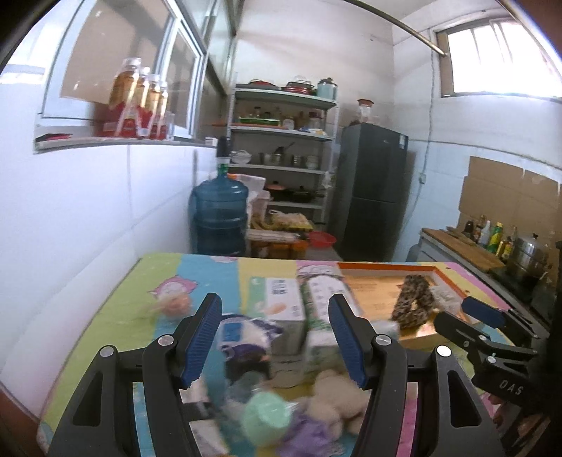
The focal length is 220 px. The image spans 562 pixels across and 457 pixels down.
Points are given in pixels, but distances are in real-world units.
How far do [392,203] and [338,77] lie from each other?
1592 millimetres

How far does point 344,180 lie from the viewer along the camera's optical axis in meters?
2.102

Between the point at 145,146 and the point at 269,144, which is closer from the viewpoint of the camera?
the point at 145,146

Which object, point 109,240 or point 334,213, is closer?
point 109,240

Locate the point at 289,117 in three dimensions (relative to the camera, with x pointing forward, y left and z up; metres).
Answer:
(2.057, -0.132, 1.305)

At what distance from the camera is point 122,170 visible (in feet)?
1.156

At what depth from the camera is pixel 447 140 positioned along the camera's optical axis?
4.539 feet

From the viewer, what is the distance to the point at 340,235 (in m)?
2.163

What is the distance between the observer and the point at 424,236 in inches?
46.71

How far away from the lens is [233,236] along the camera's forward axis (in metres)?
1.069

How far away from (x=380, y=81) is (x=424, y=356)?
10.078ft

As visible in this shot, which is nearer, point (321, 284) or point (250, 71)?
point (321, 284)

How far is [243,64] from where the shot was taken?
5.897 ft

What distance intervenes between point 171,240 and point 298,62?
7.830 feet

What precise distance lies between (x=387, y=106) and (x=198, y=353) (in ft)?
9.994

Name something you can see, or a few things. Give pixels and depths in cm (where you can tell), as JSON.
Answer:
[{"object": "box", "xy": [372, 292], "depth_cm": 40.1}, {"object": "purple cloth", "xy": [309, 436]}]

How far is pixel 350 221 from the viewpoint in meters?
2.036

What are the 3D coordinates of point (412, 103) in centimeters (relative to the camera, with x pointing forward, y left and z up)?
(175.2, -155.0, 156.4)
